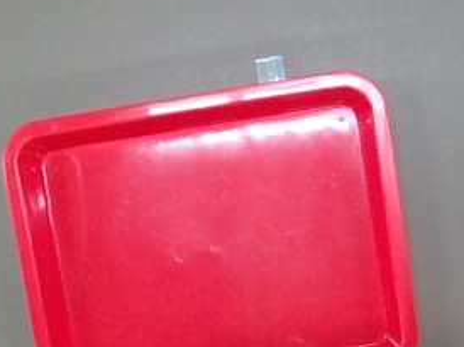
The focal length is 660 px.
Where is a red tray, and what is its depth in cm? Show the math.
Position in the image: (212, 239)
Edges: (22, 274), (401, 220)
Span in the image = √((401 − 22)² + (274 − 220)²) = 383 px
Physical span ≈ 33.1 cm
Depth = focal length × physical span / span in the image = 660 × 33.1 / 383 = 57.0 cm
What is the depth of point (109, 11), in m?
0.577
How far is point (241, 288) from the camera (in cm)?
59.4
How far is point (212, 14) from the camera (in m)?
0.574
